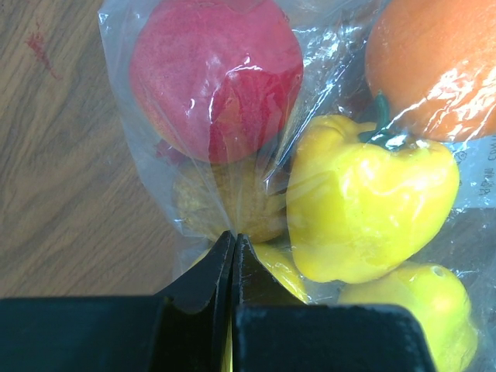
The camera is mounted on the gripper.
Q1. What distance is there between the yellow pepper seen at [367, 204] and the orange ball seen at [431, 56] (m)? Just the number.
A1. 0.063

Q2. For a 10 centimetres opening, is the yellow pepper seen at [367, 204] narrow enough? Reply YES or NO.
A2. YES

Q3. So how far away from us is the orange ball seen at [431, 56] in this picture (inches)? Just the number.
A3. 4.6

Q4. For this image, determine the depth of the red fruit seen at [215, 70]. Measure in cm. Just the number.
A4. 11.6

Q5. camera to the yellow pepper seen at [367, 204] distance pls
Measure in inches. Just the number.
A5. 4.8

